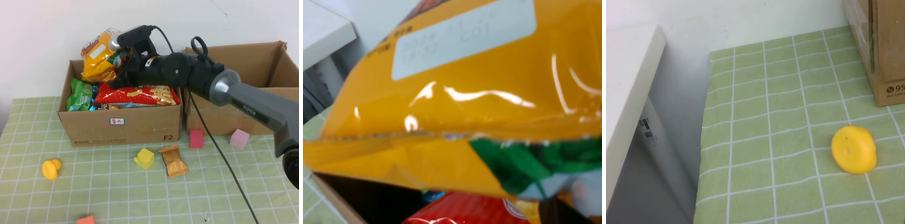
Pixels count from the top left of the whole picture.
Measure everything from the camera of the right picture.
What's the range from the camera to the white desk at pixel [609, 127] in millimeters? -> 472 mm.
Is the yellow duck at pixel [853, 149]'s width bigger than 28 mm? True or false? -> True.
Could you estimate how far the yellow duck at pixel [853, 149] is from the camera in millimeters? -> 409 mm.
